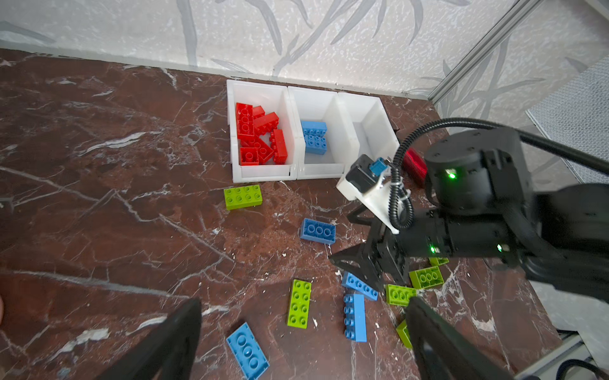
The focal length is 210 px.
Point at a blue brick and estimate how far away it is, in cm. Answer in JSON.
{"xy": [244, 346], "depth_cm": 30.1}
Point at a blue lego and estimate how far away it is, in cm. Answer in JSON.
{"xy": [354, 300], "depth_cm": 35.6}
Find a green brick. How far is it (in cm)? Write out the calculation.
Pixel: (242, 197)
Endpoints: (224, 200), (261, 193)
Size in pixels = √((261 − 224)² + (200 − 193)²) = 38 px
Physical size ≈ 6.3 cm
Distance = focal length × physical size / size in pixels = 210 × 6.3 / 38 = 34.8 cm
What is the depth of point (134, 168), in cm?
36.6
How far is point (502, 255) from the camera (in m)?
0.206
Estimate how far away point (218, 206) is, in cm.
38.3
